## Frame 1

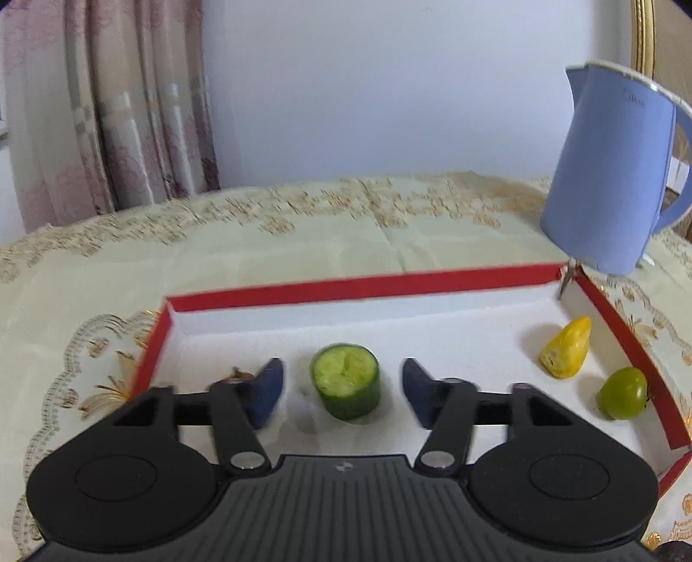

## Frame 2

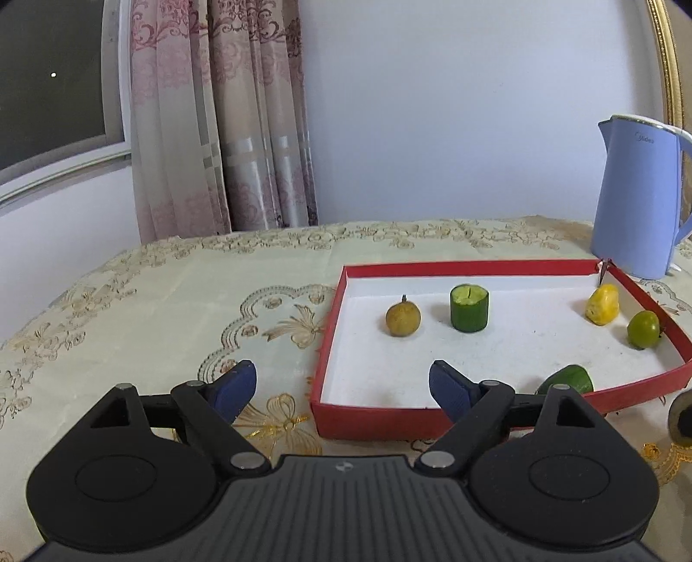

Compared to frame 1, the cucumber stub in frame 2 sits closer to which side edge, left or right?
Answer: Right.
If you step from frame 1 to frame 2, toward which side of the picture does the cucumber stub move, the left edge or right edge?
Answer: Right edge.
